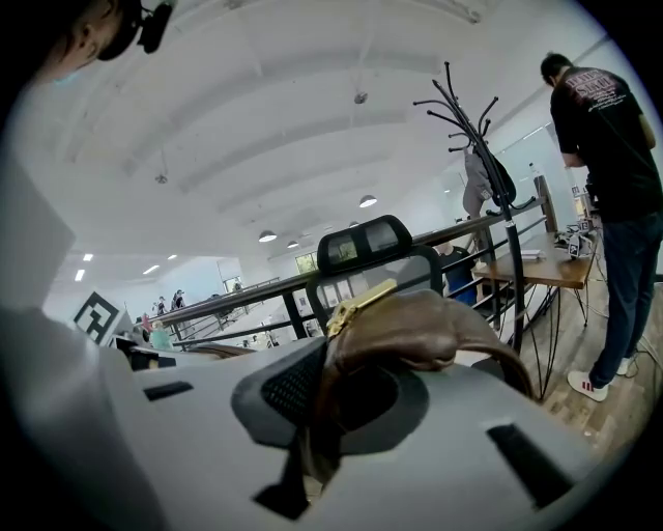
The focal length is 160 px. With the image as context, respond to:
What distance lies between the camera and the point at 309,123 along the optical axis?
2.517 metres

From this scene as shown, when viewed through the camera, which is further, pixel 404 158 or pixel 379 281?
pixel 404 158

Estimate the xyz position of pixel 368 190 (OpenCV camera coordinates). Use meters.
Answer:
(1.120, -2.246, 4.612)

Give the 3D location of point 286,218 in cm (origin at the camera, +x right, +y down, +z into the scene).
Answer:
(-152.6, -141.9, 491.9)

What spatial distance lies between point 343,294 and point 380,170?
15.311 feet

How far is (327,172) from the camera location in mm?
3887

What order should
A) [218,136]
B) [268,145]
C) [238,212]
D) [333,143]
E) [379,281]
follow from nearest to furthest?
1. [379,281]
2. [218,136]
3. [268,145]
4. [333,143]
5. [238,212]

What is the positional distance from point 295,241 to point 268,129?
358.8cm

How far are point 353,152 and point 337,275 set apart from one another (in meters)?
4.012

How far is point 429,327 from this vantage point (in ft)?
0.254

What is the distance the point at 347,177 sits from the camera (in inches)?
164.69

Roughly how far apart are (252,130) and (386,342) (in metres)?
3.699

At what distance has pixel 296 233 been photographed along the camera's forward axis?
17.719ft

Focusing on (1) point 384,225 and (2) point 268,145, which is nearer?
(1) point 384,225

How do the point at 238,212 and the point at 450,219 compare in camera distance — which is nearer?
the point at 450,219

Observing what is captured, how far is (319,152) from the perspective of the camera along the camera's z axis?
3.279 meters

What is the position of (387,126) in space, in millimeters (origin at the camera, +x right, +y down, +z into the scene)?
(1253, -3077, 2776)

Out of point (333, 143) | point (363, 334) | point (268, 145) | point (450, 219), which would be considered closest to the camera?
point (363, 334)

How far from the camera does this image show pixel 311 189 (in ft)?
14.031

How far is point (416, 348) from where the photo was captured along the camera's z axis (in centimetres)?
7.2

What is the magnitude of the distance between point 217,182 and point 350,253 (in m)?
4.275

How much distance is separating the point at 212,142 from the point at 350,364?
12.652ft

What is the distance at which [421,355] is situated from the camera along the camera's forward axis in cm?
7.1
